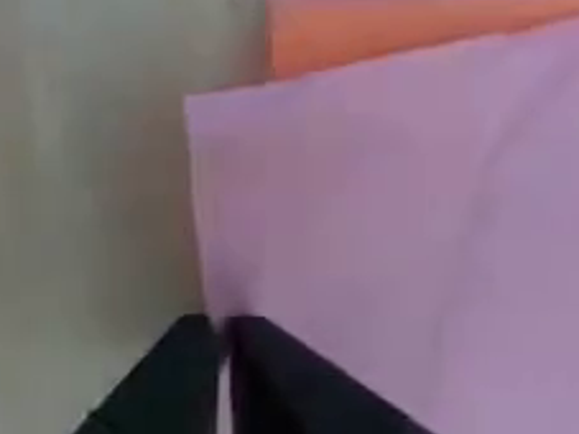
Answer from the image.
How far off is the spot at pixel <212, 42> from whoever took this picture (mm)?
102
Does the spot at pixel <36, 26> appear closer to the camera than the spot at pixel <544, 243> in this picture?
Yep
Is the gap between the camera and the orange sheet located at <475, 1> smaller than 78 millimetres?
Nope
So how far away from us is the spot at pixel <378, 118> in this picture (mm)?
109
